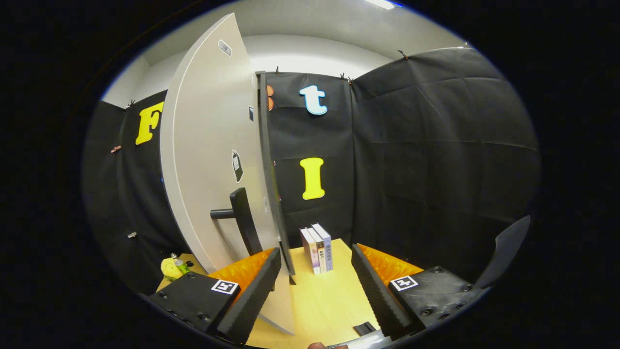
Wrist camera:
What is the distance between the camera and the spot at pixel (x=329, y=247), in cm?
59.7cm
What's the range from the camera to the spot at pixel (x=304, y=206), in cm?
101.4cm
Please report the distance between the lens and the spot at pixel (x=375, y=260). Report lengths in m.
0.101m
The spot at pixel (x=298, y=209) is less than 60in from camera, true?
yes
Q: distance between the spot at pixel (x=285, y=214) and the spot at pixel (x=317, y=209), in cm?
21.5cm
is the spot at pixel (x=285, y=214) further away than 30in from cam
yes
